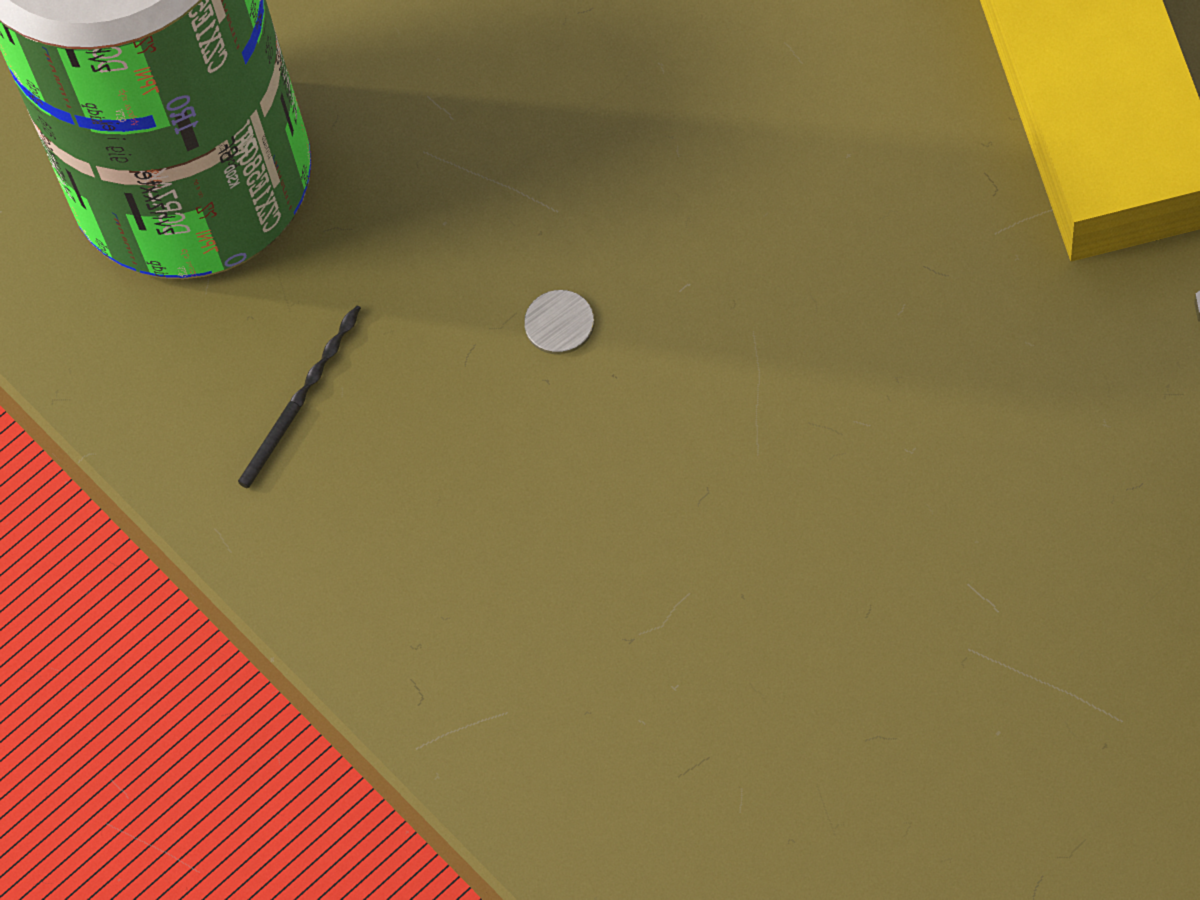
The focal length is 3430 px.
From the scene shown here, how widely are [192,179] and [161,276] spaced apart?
0.163 ft

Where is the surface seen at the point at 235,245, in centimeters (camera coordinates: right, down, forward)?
(-9.6, -5.4, 89.8)

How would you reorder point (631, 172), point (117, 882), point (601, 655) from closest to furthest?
1. point (601, 655)
2. point (631, 172)
3. point (117, 882)

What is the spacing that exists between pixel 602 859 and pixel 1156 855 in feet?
0.44

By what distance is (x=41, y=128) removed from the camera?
859mm

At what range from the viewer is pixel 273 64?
864 millimetres

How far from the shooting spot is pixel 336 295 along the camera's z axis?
35.64 inches

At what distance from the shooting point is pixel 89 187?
87.1 cm

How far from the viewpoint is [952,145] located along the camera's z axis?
910 millimetres

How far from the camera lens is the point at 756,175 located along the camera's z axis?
2.988ft

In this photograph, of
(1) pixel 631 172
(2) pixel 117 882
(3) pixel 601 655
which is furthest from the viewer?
(2) pixel 117 882

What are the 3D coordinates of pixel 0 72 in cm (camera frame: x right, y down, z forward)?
(-16.5, -10.4, 94.4)

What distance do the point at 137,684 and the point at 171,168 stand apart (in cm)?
104.8

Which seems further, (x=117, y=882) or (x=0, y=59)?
(x=117, y=882)

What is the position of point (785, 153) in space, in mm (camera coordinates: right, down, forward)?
(49, -79, 913)

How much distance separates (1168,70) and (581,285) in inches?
6.40

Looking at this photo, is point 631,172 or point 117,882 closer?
point 631,172

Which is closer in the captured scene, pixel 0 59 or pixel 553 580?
pixel 553 580

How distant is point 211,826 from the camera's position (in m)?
1.84

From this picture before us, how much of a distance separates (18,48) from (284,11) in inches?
5.54

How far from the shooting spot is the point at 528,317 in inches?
35.25

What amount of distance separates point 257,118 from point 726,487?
151mm

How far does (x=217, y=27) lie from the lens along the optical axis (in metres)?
0.82
